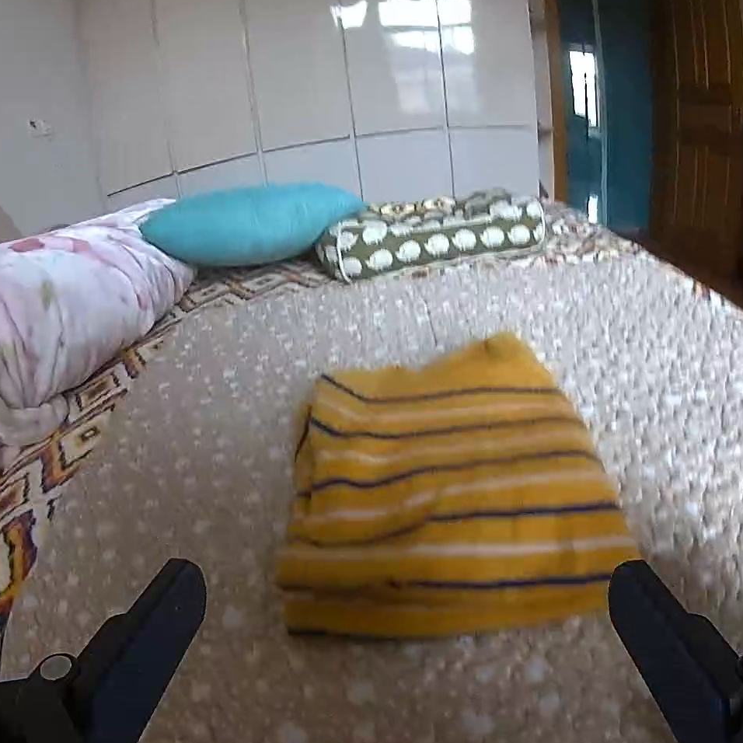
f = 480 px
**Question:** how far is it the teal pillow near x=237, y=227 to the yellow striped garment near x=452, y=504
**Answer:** 718 mm

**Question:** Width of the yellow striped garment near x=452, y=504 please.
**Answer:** 201 mm

